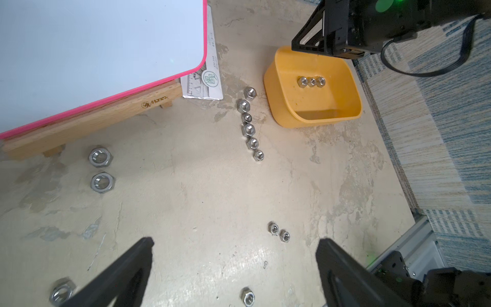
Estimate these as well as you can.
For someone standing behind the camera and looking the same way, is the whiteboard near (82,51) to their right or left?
left
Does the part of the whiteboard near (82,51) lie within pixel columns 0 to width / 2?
yes
